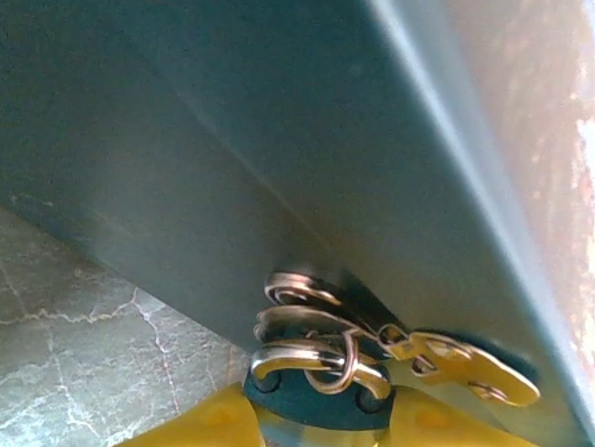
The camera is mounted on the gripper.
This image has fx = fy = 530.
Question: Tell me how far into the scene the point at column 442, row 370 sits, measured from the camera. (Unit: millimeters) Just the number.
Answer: 72

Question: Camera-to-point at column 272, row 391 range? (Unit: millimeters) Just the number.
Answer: 86

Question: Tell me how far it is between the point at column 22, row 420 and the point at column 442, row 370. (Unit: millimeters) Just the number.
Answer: 80

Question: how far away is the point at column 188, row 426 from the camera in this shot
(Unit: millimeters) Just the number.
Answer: 78

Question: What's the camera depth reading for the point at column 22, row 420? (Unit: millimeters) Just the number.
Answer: 102

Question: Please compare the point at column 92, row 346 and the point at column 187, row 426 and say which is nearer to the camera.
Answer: point at column 187, row 426

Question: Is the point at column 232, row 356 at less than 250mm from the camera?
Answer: yes

